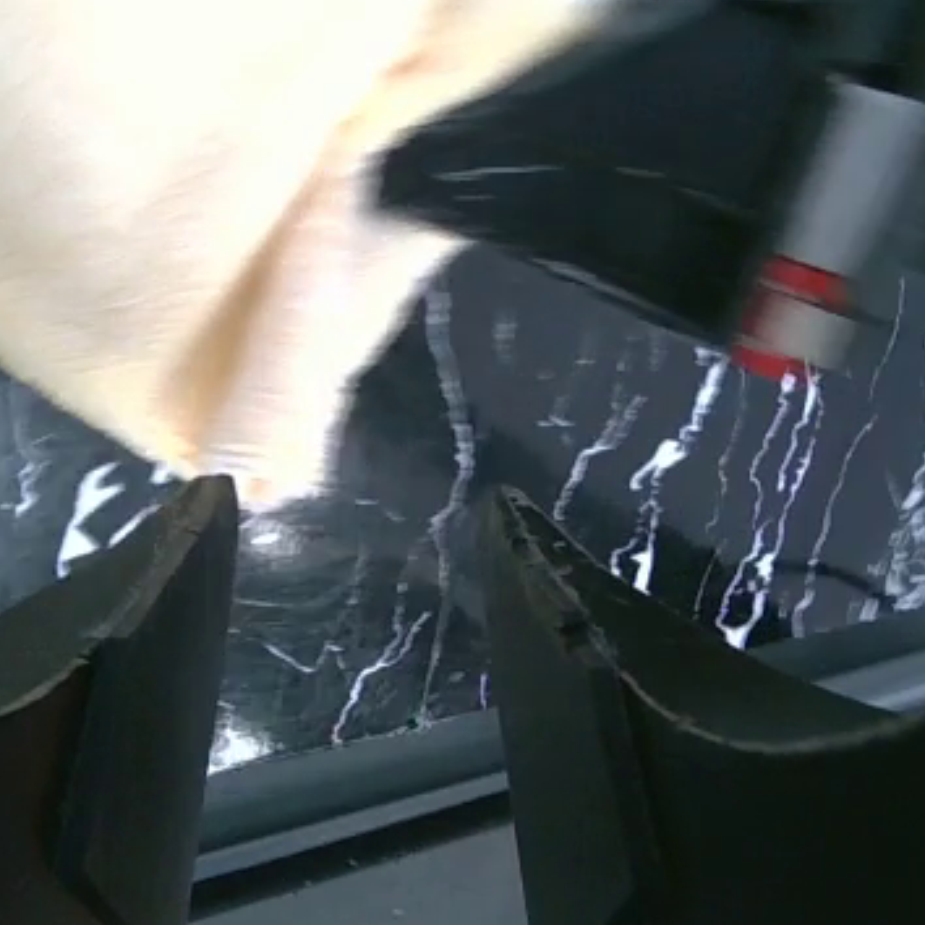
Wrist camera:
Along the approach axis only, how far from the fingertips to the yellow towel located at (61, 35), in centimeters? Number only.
6.0

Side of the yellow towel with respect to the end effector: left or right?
left

